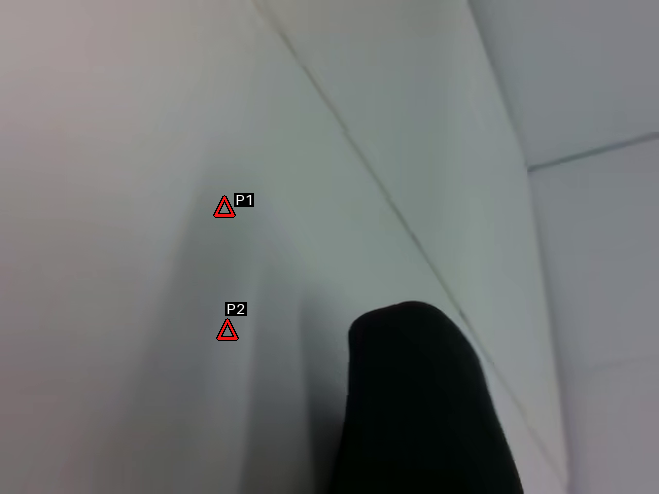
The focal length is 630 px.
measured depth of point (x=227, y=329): 201 millimetres
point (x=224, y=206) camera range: 215 millimetres
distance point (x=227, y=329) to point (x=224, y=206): 43 millimetres
